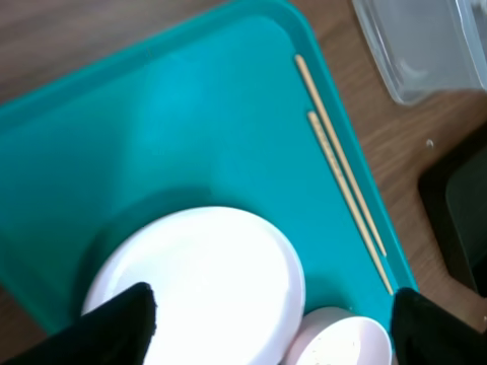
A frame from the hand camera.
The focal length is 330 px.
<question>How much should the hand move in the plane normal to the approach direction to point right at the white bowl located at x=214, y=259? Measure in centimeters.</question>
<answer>5.3 cm to the left / 11.6 cm down.</answer>
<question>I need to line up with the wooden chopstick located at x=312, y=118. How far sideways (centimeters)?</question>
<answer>3.7 cm to the right.</answer>
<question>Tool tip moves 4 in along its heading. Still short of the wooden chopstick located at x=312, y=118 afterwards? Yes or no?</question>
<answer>Yes.</answer>
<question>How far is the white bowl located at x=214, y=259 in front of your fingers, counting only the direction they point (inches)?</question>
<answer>Approximately 6.3 in.</answer>
